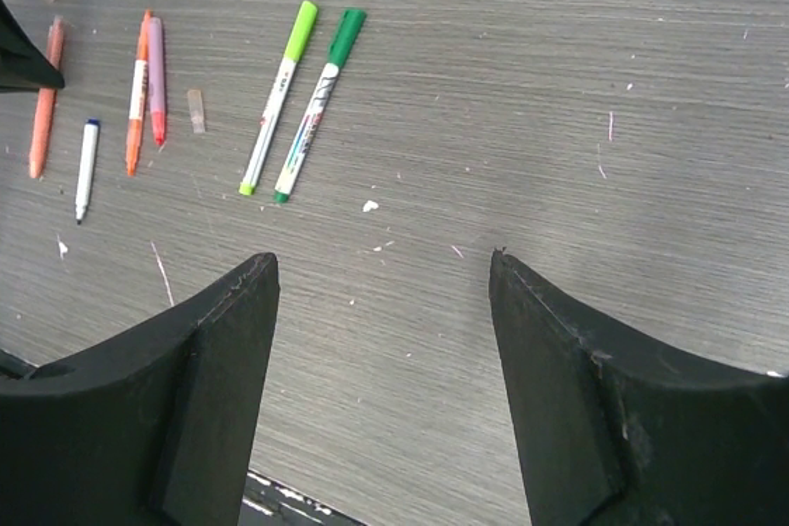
In a left-right flipped copy of this picture, which side would the small green pen cap at <353, 20> be on relative to the orange-red pen at <139, 76>, right or left?
Answer: left
On which side of the orange-red pen at <139, 76>, right or left as the camera sees it, should a brace go so it doesn't tip when the gripper pushes it sideways?
Answer: left
If you extend the line from the small green pen cap at <353, 20> through the translucent pink pen at <156, 28> beyond the translucent pink pen at <156, 28>, does it keep heading left or right horizontally?
Answer: left
